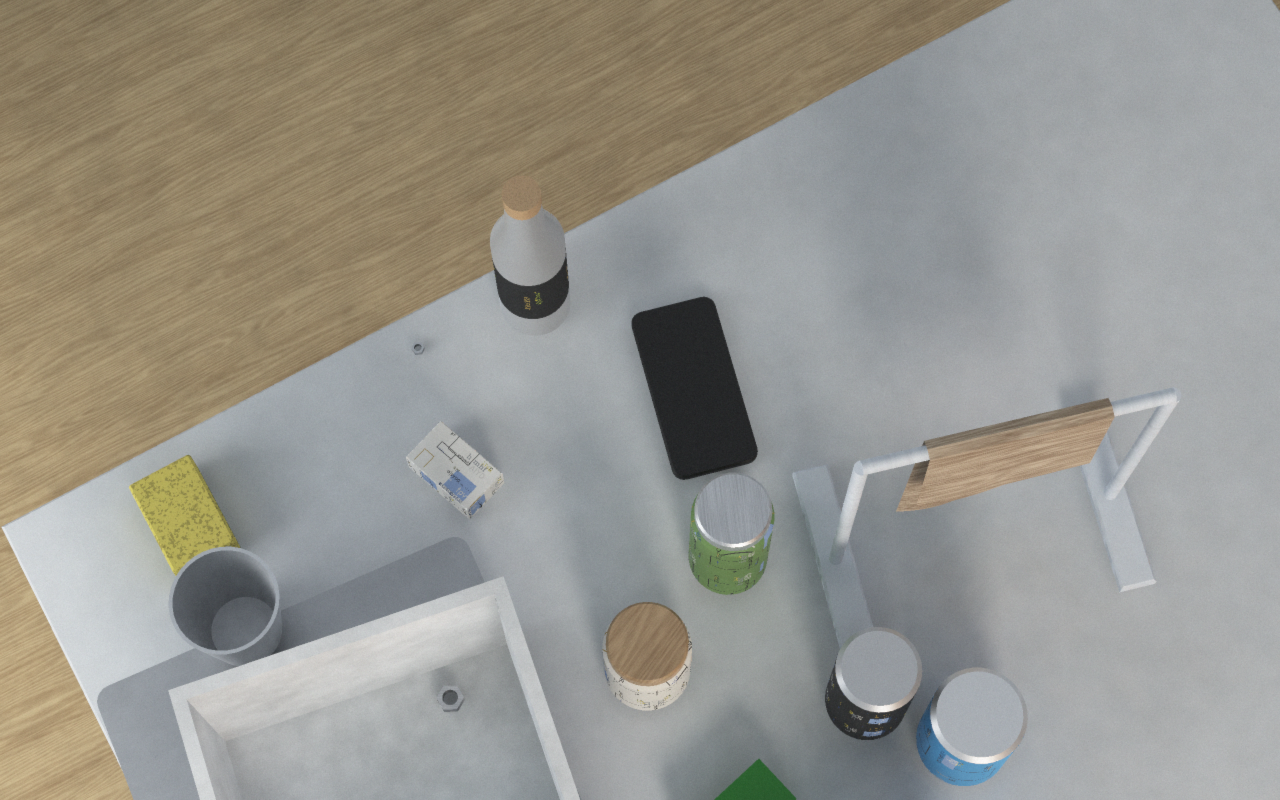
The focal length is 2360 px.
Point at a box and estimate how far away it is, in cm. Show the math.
Location: (455, 470)
Edges: (422, 441), (488, 498)
Size in pixels = √((488 − 422)² + (498 − 441)²) = 87 px
Physical size ≈ 7.4 cm
Depth = focal length × physical size ÷ size in pixels = 2360 × 7.4 ÷ 87 = 200.7 cm
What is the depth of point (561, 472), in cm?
197.2
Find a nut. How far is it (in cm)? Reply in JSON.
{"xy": [454, 706], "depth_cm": 189.5}
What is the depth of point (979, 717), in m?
1.793
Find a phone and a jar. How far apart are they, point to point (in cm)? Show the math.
Phone: pixel (694, 388), depth ≈ 198.6 cm
Jar: pixel (647, 656), depth ≈ 182.0 cm
Gap across the image ≈ 21.1 cm
Depth gap = 198.6 − 182.0 = 16.6 cm
Straight-line distance = √(gap across the image² + depth gap²) = √(21.1² + 16.6²) = 26.8 cm
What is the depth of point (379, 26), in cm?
285.1
